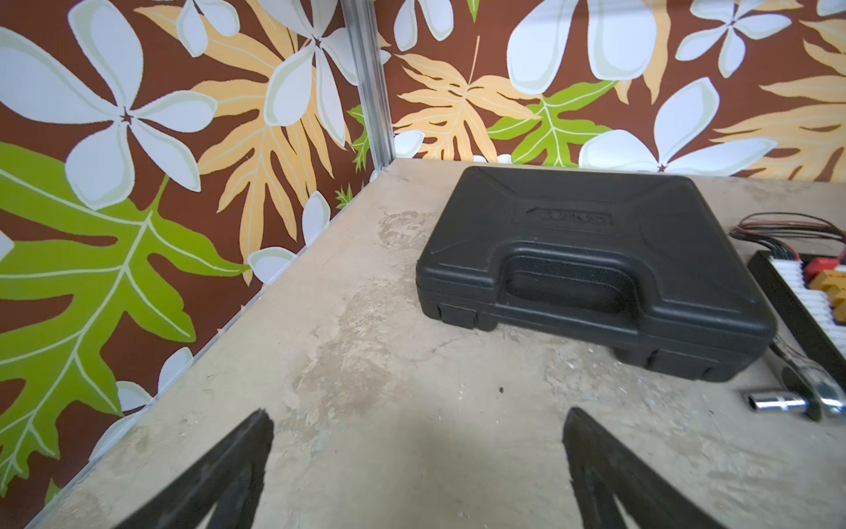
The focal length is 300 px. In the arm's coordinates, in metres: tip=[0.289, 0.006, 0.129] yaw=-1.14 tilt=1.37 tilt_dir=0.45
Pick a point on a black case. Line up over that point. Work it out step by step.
Black case: at (595, 274)
Spot straight below the gripper: below the picture
Offset right in the picture ≈ 0.129 m
Offset up in the picture ≈ 0.128 m
Picture right, in the arm's axes = (cos(yaw), sin(yaw)) = (cos(-1.14), sin(-1.14)) = (0.418, -0.909)
Picture up, in the arm's axes = (-sin(yaw), cos(yaw)) = (0.909, 0.418)
Move = offset right × picture right + offset up × picture up = 0.129 × (0.418, -0.909) + 0.128 × (0.909, 0.418) = (0.170, -0.064) m
Target = tip + move = (0.289, 0.006) + (0.170, -0.064) = (0.459, -0.058) m
Length of the move = √(0.170² + (-0.064)²) = 0.182 m
Lined up to begin with (within 0.02 m)? 0.182 ≥ 0.02, so no
